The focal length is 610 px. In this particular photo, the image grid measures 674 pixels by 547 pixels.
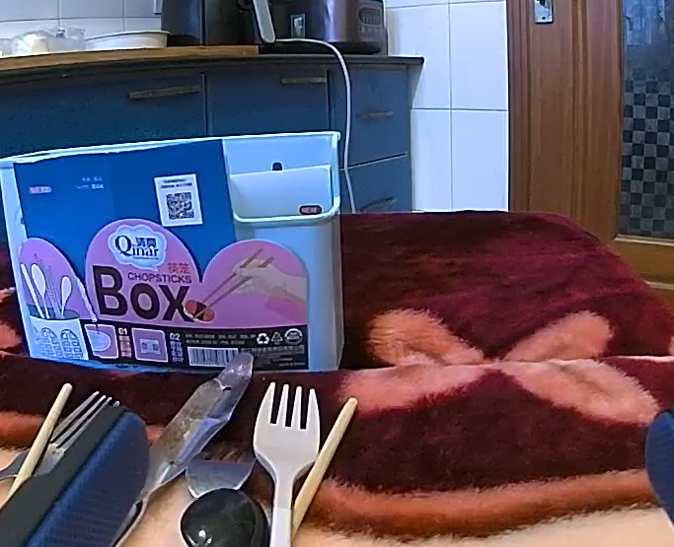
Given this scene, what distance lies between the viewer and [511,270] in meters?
0.414

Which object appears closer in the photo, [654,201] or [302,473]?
[302,473]

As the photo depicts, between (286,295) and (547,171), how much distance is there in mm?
1337

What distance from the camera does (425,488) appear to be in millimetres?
202

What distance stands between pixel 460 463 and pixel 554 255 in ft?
0.866

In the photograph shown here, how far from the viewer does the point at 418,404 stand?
256 mm

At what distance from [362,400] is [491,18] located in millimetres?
1448

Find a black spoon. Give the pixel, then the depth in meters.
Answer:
(220, 535), 0.166 meters

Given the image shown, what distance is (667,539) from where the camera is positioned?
0.515ft

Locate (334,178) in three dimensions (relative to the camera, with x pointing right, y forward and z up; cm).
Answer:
(-0.2, 31.8, 5.0)

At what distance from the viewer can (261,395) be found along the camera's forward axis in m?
0.274

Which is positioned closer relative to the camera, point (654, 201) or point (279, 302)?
point (279, 302)

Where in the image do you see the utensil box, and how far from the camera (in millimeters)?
(171, 249), 278 millimeters

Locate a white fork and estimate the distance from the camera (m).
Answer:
(284, 501), 0.187 m

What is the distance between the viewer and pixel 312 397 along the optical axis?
0.255m

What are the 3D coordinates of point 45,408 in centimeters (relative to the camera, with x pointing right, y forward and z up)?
(-13.9, 25.9, -6.5)

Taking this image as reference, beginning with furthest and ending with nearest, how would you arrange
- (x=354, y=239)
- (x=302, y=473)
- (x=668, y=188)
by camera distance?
(x=668, y=188) → (x=354, y=239) → (x=302, y=473)

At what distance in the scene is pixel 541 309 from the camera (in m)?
0.348

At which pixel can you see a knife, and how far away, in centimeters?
[195,427], 23.9 centimeters

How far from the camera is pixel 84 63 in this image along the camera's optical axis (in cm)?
79.9

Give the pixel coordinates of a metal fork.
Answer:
(77, 427)

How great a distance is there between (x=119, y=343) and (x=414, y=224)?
329 mm
